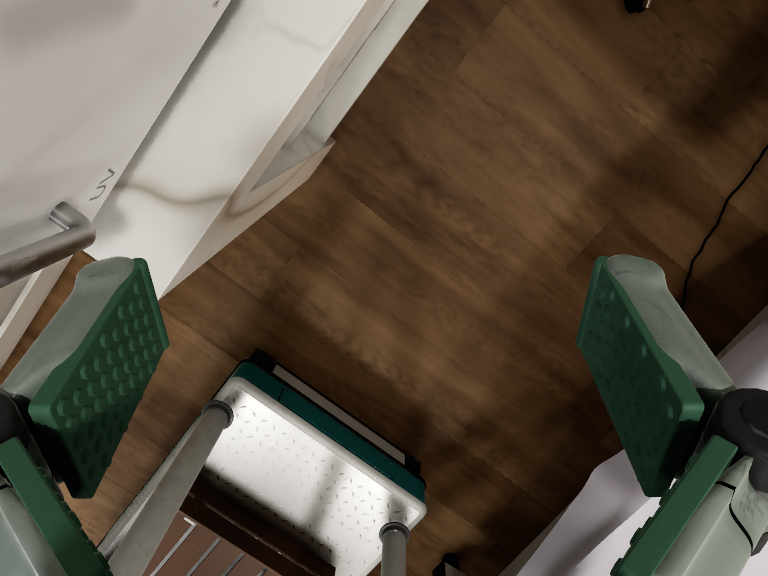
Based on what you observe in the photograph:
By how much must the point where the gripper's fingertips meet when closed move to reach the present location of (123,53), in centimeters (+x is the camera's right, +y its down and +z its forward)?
(-14.7, -13.7, 20.7)

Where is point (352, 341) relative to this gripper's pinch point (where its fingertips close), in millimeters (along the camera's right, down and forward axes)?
(-80, 138, 1433)

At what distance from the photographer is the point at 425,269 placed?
150.2 centimetres

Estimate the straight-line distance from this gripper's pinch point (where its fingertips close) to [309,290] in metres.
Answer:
1.407

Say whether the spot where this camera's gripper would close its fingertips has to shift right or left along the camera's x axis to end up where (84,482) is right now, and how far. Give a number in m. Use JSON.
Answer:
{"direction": "left", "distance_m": 0.050}

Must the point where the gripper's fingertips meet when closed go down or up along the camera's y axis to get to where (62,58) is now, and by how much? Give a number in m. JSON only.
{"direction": "up", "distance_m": 0.114}

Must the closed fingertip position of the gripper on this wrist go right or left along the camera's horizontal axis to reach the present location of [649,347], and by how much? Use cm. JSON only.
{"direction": "right", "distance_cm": 4.9}

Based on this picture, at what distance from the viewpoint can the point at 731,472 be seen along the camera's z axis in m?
0.083

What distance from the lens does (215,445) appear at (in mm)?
1403

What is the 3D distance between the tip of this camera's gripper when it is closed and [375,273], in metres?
1.375

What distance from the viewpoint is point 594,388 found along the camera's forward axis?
5.195ft

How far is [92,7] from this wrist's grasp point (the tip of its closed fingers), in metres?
0.243

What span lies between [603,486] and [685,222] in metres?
0.719

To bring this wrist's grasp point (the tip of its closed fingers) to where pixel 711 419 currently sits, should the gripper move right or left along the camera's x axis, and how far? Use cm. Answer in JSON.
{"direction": "right", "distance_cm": 5.4}

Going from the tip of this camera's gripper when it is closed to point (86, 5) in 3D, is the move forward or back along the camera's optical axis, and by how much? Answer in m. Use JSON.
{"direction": "forward", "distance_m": 0.143}

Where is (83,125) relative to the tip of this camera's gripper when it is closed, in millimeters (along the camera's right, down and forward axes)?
(-178, -100, 223)

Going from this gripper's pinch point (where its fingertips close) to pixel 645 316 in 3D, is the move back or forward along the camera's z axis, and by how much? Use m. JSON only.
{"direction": "back", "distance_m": 0.026}

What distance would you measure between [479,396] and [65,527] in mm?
1577

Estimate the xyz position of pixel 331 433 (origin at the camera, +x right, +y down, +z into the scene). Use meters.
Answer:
(-0.125, 0.346, 1.421)

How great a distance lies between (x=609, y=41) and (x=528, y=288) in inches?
23.37
